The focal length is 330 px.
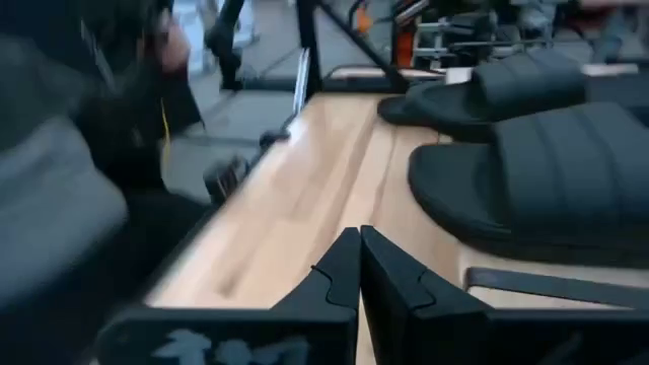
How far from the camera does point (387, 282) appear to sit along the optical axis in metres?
0.070

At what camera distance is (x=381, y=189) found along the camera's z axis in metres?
0.501

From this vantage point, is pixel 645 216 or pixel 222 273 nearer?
pixel 645 216

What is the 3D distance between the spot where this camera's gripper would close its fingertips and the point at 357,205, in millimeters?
370

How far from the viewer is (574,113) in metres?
0.212

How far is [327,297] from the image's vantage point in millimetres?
61

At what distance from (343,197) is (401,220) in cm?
9.8

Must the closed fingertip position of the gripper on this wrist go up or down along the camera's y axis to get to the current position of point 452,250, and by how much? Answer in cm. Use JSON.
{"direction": "down", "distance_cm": 6.2}

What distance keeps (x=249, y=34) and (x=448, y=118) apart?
3789 mm

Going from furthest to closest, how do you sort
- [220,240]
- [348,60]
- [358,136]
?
1. [348,60]
2. [358,136]
3. [220,240]

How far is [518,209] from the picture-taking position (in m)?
0.189

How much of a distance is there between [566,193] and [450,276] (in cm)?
20.7

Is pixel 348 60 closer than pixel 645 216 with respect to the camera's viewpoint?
No

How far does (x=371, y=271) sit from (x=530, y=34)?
86.87 inches

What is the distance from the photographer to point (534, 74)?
0.277 meters

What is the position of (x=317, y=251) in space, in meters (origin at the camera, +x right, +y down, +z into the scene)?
(-0.010, 0.086, 0.415)

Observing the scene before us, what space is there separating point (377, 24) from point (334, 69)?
69.02 inches

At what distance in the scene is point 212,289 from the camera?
1.268 feet

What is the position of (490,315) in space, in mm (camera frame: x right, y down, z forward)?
(18, 14, 35)

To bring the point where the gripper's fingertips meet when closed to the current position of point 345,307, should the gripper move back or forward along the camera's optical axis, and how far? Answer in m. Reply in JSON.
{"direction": "back", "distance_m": 0.051}

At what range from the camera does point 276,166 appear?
587 millimetres

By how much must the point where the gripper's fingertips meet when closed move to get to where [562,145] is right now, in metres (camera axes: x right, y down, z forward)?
(0.130, -0.041, 0.083)

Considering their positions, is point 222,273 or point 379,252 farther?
point 222,273

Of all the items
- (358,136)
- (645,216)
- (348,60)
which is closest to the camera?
(645,216)

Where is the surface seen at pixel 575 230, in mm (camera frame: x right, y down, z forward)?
(142, 27, 183)

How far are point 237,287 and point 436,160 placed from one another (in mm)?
270

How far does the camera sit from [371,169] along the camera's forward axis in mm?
546
